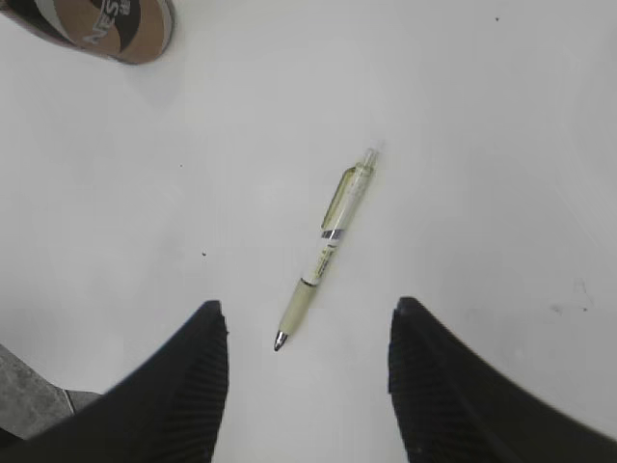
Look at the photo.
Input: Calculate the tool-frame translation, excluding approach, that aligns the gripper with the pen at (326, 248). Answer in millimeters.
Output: 16 mm right; 70 mm down
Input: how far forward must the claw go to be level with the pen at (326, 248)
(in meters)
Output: 0.161 m
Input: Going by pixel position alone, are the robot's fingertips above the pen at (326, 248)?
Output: no
